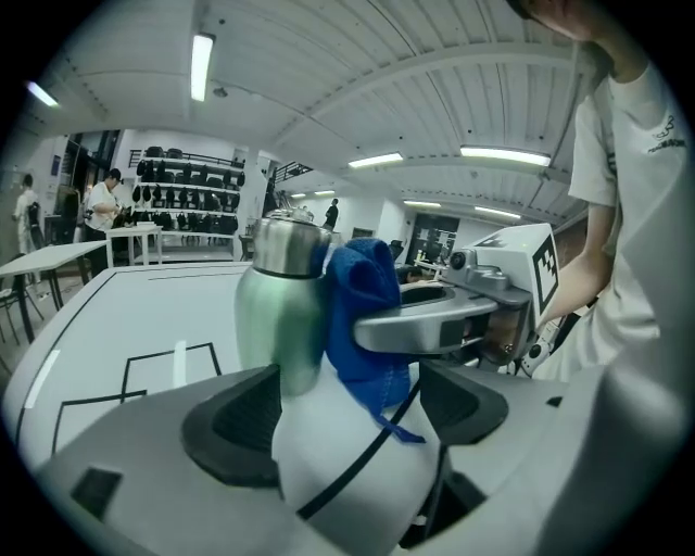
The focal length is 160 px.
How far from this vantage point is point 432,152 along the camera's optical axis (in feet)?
7.67

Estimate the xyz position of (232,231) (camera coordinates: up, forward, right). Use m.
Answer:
(0.910, 2.637, -2.218)

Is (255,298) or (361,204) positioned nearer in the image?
(255,298)

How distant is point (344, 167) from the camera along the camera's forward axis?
3.77 m

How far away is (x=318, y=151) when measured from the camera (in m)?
3.08

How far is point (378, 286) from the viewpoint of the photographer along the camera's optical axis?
112 millimetres

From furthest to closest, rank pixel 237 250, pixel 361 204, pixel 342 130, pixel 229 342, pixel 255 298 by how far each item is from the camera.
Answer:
pixel 361 204, pixel 237 250, pixel 342 130, pixel 229 342, pixel 255 298

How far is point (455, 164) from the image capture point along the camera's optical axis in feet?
7.46

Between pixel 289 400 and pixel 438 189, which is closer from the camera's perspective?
pixel 289 400

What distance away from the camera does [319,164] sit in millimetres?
3560

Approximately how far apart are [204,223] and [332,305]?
350.6 cm

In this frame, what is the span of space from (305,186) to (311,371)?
19.004 ft

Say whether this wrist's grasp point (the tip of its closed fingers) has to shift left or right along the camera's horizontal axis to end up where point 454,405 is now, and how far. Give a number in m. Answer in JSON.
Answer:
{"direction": "right", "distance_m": 0.027}

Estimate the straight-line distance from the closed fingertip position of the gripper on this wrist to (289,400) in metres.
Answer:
0.07

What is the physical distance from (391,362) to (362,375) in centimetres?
2.7

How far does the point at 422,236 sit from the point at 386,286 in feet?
17.90

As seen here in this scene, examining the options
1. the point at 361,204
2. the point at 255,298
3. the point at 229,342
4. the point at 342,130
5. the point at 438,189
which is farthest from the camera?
the point at 361,204

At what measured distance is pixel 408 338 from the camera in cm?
10.9

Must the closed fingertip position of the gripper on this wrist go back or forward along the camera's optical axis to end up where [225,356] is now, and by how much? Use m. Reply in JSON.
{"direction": "forward", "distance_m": 0.023}

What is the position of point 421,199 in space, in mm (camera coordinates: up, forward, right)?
(2340, 4241, 2060)

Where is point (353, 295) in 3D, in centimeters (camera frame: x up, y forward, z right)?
(-1.1, 11.2, 0.2)

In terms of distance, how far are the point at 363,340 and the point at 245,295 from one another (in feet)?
0.28

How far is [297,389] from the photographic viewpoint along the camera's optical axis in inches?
4.49

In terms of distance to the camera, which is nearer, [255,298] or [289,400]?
[255,298]

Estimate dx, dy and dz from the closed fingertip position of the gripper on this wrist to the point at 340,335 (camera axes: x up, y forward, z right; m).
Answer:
(0.010, 0.014, -0.016)

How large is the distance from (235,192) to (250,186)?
312mm

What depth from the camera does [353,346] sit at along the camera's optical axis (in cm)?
12.2
